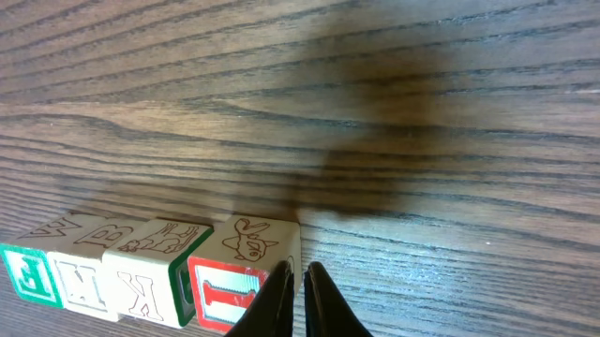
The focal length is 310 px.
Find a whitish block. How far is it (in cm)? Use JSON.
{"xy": [144, 263], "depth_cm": 10.7}
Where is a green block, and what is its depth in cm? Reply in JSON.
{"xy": [25, 261], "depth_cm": 12.8}
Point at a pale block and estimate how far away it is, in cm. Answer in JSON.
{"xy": [76, 258], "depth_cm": 11.7}
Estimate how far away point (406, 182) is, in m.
0.10
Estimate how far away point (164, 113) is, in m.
0.12
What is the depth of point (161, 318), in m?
0.11
